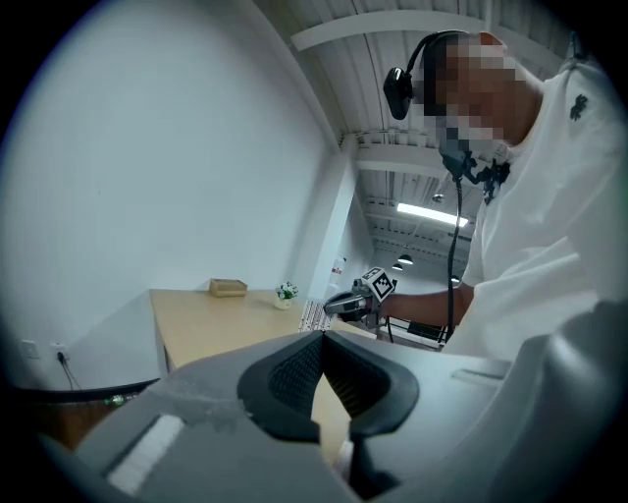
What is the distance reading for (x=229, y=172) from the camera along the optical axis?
2.578 ft

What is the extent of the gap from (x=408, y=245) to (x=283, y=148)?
3800 millimetres

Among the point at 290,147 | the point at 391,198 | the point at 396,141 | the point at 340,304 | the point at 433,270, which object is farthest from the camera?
the point at 433,270

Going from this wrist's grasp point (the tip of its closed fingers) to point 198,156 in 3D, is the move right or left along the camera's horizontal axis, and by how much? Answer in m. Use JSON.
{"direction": "left", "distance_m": 0.655}

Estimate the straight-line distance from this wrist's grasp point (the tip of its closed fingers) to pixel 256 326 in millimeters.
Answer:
695

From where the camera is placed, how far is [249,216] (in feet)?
3.32

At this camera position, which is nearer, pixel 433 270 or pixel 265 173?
pixel 265 173

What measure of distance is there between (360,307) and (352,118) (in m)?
2.21

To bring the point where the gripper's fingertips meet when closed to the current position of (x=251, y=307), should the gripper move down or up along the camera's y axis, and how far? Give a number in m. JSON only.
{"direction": "down", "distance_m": 0.286}

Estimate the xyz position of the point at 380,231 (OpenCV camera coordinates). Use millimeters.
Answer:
(1771, -609, 4003)

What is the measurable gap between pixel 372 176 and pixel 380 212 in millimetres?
1094

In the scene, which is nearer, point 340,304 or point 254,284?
point 340,304

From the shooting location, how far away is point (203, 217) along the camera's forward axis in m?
0.73

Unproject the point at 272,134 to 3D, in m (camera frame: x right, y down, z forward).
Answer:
(-0.352, -0.926, 0.953)

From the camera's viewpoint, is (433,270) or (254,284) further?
(433,270)

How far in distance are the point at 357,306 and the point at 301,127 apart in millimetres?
1591

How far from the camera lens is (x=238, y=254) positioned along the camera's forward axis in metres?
1.00

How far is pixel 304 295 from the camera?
1582 mm

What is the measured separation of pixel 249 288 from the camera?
115.0cm

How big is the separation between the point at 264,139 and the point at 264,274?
42.95 inches

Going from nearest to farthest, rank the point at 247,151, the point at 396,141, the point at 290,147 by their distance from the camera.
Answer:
the point at 247,151
the point at 290,147
the point at 396,141

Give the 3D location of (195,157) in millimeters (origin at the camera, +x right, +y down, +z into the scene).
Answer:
(-655, -513, 587)

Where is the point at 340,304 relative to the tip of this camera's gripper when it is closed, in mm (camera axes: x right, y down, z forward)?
(49, 77, 257)

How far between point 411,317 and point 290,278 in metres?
1.38

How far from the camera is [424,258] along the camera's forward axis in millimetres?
3652

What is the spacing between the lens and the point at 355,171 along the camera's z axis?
191.5cm

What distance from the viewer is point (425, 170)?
150.9cm
